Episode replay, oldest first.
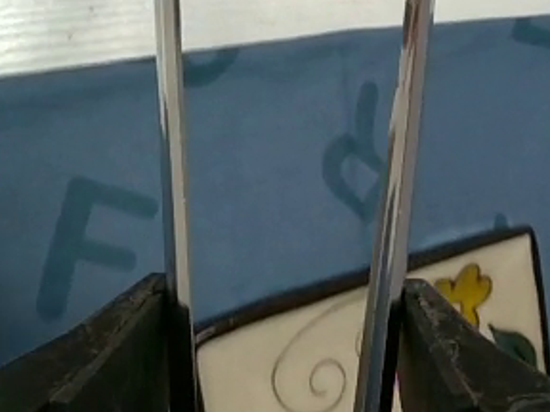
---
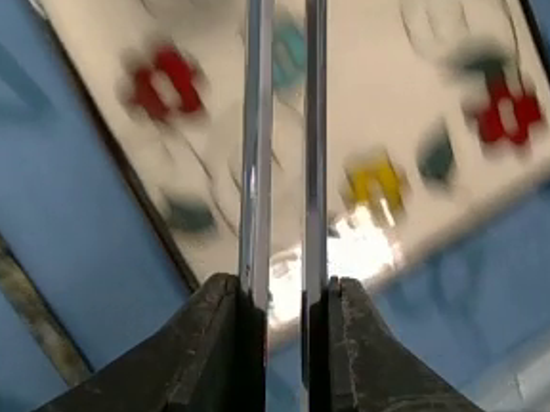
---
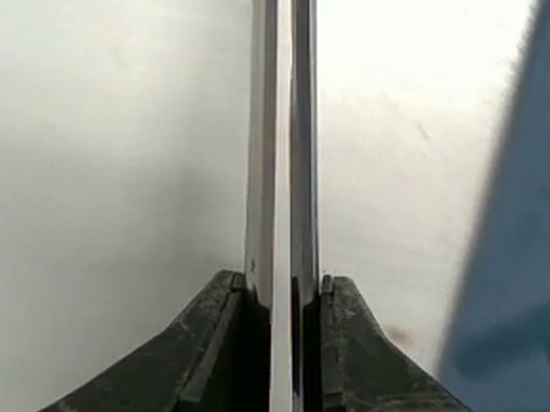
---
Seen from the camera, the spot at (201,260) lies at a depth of 20.2 cm.
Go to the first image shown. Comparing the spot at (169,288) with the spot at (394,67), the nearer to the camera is the spot at (169,288).
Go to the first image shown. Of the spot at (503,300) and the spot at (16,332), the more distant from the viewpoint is the spot at (503,300).
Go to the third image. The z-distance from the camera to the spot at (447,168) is 19.8 cm.
